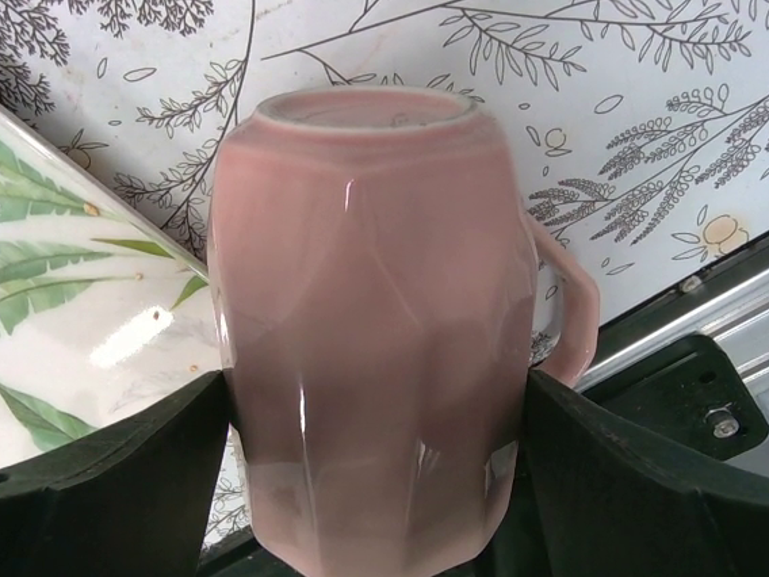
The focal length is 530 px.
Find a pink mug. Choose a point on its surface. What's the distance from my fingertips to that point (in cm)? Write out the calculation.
Where the fingertips would meet: pixel (375, 383), depth ≈ 14.9 cm
Pink mug: pixel (372, 234), depth ≈ 10.3 cm
Ahead = object depth - fingertip depth = 10.3 - 14.9 = -4.6 cm
Right of the fingertips ≈ 0.0 cm
Down from the fingertips ≈ -3.4 cm
Total distance = sqrt(ahead^2 + right^2 + down^2) = sqrt((-4.6)^2 + 0.0^2 + (-3.4)^2) = 5.7 cm
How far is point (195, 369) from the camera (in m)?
0.19
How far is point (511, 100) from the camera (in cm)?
14.8
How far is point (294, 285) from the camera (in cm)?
10.7
